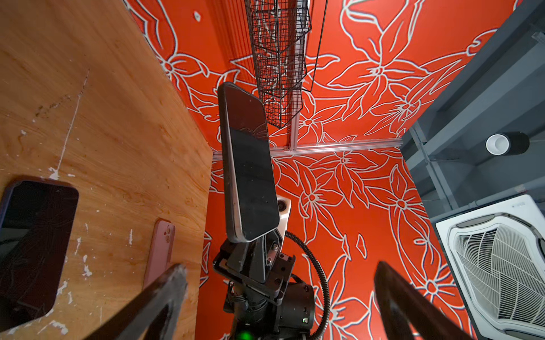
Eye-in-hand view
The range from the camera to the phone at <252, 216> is 18 cm.
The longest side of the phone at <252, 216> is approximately 15 cm.
